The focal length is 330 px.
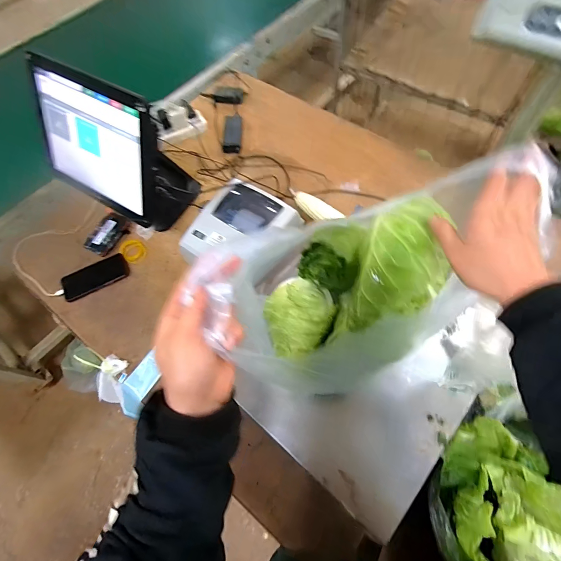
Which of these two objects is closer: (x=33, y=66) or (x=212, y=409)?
(x=212, y=409)

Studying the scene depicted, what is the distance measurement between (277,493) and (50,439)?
4.500 feet

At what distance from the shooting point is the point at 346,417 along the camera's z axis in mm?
548

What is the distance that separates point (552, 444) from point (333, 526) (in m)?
0.469

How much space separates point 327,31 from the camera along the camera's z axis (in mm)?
1367

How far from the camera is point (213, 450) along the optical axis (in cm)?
33.8

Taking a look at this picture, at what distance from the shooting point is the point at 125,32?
1391mm

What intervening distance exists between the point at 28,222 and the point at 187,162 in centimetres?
48.9

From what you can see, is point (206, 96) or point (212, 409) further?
point (206, 96)

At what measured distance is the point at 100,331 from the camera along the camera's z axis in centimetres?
78.1

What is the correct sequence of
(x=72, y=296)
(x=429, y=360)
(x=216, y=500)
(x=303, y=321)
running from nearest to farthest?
(x=216, y=500) < (x=303, y=321) < (x=429, y=360) < (x=72, y=296)

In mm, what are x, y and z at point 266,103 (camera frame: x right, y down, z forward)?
(-45, -585, 1091)

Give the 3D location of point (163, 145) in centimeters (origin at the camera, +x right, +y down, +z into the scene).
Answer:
(-35.2, -40.7, 99.3)

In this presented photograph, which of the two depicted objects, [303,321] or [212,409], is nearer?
[212,409]

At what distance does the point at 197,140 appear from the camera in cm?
101.7

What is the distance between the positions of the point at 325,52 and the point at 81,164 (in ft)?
6.610

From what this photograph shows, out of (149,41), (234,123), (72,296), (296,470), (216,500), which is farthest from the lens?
(149,41)

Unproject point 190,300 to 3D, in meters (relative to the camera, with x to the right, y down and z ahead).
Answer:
(-0.089, 0.020, 0.326)

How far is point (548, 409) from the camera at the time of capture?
0.911ft

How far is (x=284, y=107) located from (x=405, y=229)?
826 mm

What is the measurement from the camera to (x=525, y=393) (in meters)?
0.298

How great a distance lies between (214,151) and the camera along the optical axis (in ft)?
3.300

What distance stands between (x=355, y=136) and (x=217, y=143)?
435mm
